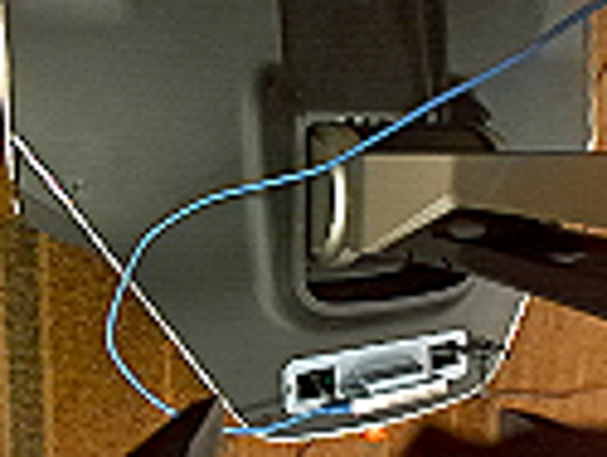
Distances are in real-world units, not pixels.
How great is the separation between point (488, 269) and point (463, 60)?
1.060ft

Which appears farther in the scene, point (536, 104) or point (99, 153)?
point (536, 104)

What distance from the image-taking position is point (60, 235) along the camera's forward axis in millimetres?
396

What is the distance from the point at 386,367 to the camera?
1.526 feet

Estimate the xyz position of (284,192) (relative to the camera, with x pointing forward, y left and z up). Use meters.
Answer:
(0.371, 0.017, 0.031)

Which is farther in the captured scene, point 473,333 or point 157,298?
point 473,333

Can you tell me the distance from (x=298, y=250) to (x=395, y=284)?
14.4 cm

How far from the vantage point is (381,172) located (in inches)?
11.82

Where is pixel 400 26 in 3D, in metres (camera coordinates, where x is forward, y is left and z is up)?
(0.485, -0.105, 0.220)

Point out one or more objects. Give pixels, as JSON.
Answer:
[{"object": "blue cable", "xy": [235, 192]}]

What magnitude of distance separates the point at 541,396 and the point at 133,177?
1104 millimetres

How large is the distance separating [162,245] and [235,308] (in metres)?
0.085

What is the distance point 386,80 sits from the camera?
0.478m

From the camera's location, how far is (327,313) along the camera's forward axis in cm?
40.3

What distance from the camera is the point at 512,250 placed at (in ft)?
0.798

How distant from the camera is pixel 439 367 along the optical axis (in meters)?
0.496

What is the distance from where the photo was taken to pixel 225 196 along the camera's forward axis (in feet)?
1.235

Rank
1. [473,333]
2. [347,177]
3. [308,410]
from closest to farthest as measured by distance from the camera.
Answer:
[347,177] → [308,410] → [473,333]
